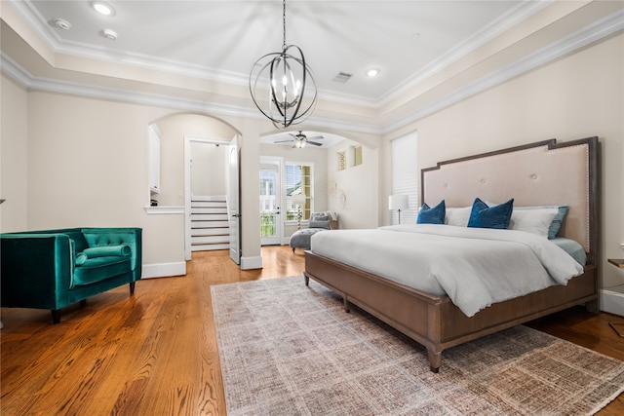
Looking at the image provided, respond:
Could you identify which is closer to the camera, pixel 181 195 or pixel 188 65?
pixel 188 65

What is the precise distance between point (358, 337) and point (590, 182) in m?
2.58

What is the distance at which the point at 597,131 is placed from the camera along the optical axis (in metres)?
2.50

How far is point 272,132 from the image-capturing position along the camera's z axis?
15.7 feet

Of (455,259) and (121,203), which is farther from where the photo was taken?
(121,203)

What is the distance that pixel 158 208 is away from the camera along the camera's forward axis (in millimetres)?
3900

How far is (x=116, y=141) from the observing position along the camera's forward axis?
371 centimetres

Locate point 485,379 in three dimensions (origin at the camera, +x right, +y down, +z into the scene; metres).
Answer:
(0.98, 0.97, 1.50)

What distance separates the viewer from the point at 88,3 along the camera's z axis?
248 cm

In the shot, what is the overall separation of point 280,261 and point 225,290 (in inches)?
75.5

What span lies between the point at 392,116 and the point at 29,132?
5.26 m

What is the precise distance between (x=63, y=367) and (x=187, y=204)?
4.27 metres

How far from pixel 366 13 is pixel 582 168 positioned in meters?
2.56

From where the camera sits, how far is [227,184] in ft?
24.5

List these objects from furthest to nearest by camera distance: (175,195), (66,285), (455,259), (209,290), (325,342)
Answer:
(175,195) > (209,290) > (66,285) > (325,342) > (455,259)

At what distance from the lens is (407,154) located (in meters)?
4.96

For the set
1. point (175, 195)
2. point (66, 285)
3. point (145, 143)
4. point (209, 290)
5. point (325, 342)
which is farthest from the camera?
point (175, 195)

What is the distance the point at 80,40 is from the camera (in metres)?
3.04

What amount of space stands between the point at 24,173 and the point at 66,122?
31.7 inches

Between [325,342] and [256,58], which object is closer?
[325,342]

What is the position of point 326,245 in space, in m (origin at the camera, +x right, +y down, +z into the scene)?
(0.16, 0.41, 2.94)

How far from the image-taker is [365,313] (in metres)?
2.49

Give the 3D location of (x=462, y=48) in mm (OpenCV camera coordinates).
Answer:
(1813, -1924, 3188)
